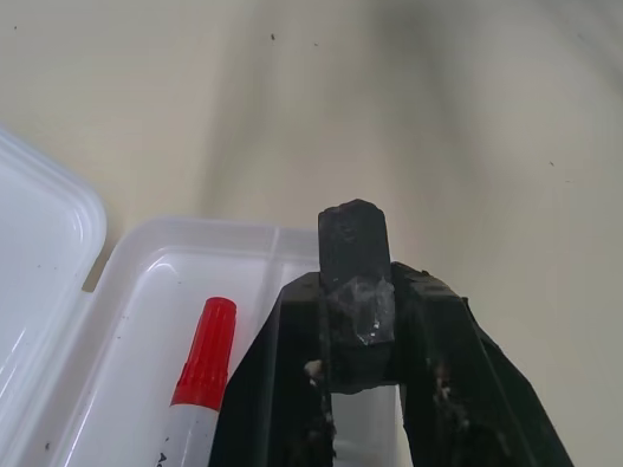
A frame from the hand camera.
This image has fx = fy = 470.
The range from the camera to point <155, 222> is 17.5 cm.
In camera coordinates, point <443, 196> has a depth of 19.3 cm.
Along the camera's viewing axis, point <558, 180> is 19.6 cm out.
From the lens, point <168, 464> is about 12.5 cm away.
Point <108, 225> has a depth from the camera of 18.9 cm.
